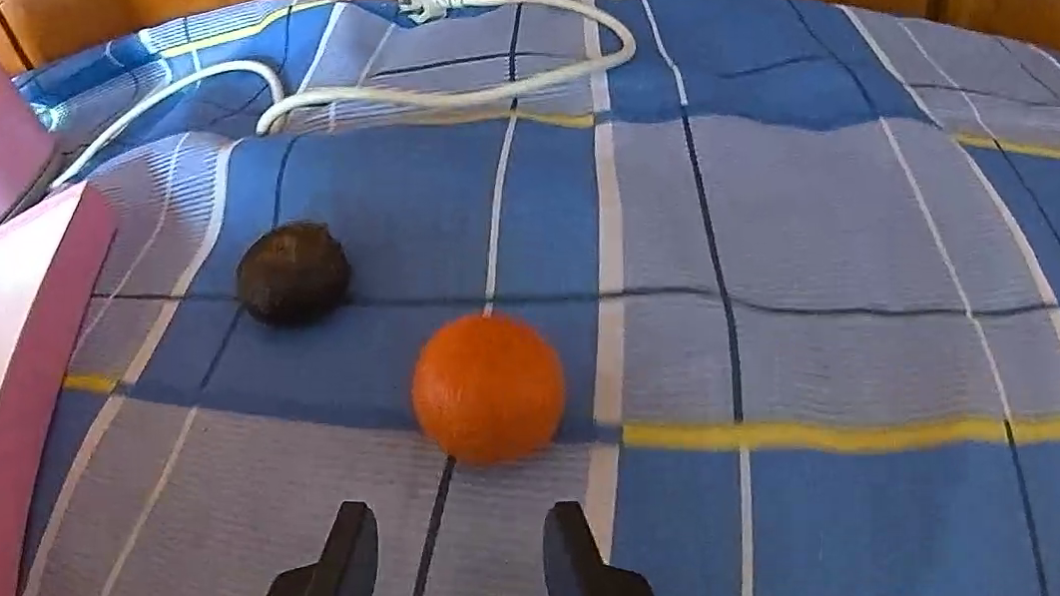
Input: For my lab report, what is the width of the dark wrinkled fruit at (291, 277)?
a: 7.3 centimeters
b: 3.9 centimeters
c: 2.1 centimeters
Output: b
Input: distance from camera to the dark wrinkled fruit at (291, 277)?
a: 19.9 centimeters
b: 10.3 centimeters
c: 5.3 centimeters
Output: a
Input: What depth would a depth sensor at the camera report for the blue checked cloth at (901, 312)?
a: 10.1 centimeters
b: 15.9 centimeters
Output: b
